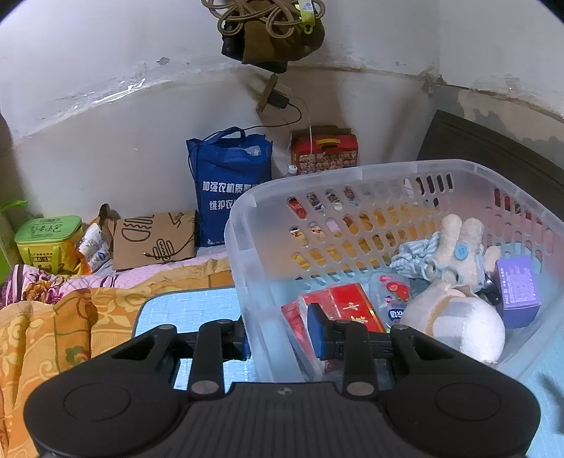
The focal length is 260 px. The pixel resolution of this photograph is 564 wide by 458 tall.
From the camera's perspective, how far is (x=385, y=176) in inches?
8.37

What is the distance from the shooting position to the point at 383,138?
3.395ft

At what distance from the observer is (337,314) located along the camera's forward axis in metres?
0.182

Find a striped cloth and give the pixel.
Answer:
(416, 260)

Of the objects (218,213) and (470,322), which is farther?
(218,213)

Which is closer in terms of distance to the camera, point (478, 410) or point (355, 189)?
point (478, 410)

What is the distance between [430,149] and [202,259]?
1.103 meters

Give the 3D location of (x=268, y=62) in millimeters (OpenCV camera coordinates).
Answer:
(-36, -513, 596)

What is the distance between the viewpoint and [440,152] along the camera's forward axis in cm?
99.3

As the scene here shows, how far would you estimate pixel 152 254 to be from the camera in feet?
2.624

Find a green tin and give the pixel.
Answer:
[49,239]

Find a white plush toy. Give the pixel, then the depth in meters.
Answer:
(454, 317), 0.111 meters

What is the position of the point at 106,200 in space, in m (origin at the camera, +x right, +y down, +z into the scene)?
(-0.624, -0.168, 0.775)

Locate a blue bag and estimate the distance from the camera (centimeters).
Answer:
(230, 182), 76.5 centimeters

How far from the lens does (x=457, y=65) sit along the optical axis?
0.782 metres

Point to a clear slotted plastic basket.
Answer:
(351,176)

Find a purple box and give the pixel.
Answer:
[517,285]

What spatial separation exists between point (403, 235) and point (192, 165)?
26.92 inches

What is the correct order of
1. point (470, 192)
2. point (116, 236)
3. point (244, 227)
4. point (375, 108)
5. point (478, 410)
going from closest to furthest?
point (478, 410)
point (244, 227)
point (470, 192)
point (116, 236)
point (375, 108)

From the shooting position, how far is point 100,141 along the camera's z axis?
656 mm

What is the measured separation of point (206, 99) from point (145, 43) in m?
0.297

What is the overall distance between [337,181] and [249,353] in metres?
0.152

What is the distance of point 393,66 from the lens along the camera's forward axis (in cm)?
83.6
